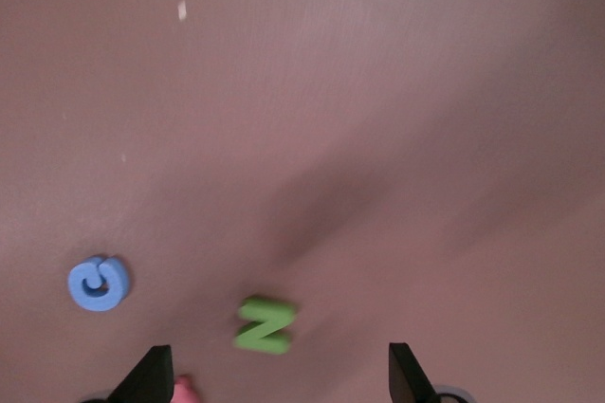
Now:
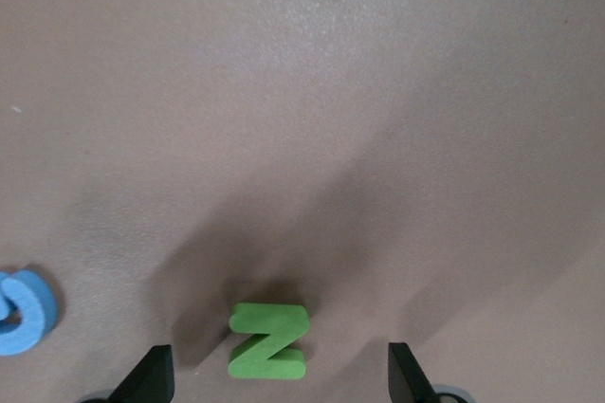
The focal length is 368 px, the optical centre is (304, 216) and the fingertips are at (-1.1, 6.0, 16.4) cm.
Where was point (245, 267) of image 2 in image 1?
[267, 261]
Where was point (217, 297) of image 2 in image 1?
[240, 285]
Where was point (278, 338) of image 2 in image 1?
[270, 325]
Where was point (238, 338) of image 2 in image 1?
[242, 322]
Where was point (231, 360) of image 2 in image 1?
[235, 336]
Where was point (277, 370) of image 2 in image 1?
[267, 346]
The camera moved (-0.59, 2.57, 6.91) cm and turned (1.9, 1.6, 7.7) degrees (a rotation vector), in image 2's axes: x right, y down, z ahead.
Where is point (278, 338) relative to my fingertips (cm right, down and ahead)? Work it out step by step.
In image 1: (270, 325)
Lens distortion: small
Without the rotation = (270, 325) rotated by (-1.9, -1.6, -7.7) degrees = (275, 343)
Shift in y = 343 − 338 = 5 px, too small to triangulate
Depth ≈ 14.1 cm
Right of the camera = (x − centre x) × depth / focal length = (278 − 304) × 14.1 / 368 = -1.0 cm
Down from the camera = (y − centre y) × depth / focal length = (338 − 216) × 14.1 / 368 = 4.7 cm
Offset = (right, down, depth) − fingertips = (-1.0, 4.7, 14.1) − (-1.1, 6.0, 16.4) = (0.1, -1.3, -2.3) cm
If I closed now, would that point be between the fingertips? maybe
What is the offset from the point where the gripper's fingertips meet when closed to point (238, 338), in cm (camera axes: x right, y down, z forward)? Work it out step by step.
In image 1: (242, 322)
Lens distortion: small, but the point shifts too little to triangulate reliably
Depth ≈ 15.1 cm
Right of the camera = (x − centre x) × depth / focal length = (238 − 304) × 15.1 / 368 = -2.7 cm
Down from the camera = (y − centre y) × depth / focal length = (338 − 216) × 15.1 / 368 = 5.0 cm
Offset = (right, down, depth) − fingertips = (-2.7, 5.0, 15.1) − (-1.1, 6.0, 16.4) = (-1.6, -1.0, -1.3) cm
If I closed now, would that point be between the fingertips? maybe
